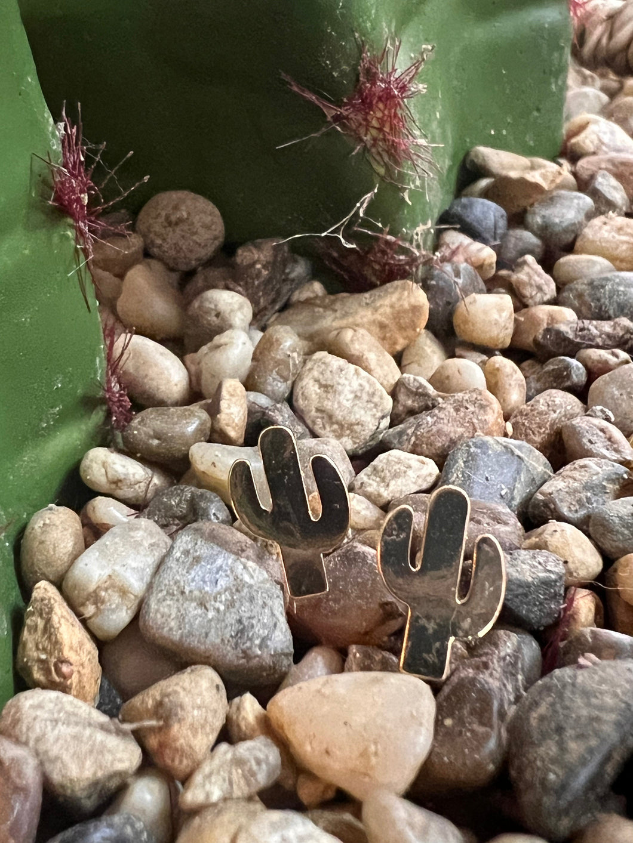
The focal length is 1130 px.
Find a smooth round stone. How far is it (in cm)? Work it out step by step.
Pixel: (356, 726)
Opposite edges: (269, 715), (432, 738)
Size in the image = √((432 − 269)² + (738 − 715)²) = 165 px
True size ≈ 1.1 cm
Depth = focal length × true size / size in the image = 1130 × 1.1 / 165 = 7.5 cm
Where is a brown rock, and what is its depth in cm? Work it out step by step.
Pixel: (365, 312)
Opposite edges: (274, 321), (428, 311)
Size in the image = √((428 − 274)² + (321 − 311)²) = 154 px
True size ≈ 1.5 cm
Depth = focal length × true size / size in the image = 1130 × 1.5 / 154 = 11.0 cm
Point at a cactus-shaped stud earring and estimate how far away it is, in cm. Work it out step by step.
Pixel: (441, 581)
Opposite edges: (439, 489), (442, 678)
Size in the image = √((442 − 439)² + (678 − 489)²) = 189 px
True size ≈ 1.3 cm
Depth = focal length × true size / size in the image = 1130 × 1.3 / 189 = 7.8 cm
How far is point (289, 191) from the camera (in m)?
0.12
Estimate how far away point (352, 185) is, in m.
0.11
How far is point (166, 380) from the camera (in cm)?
10.2
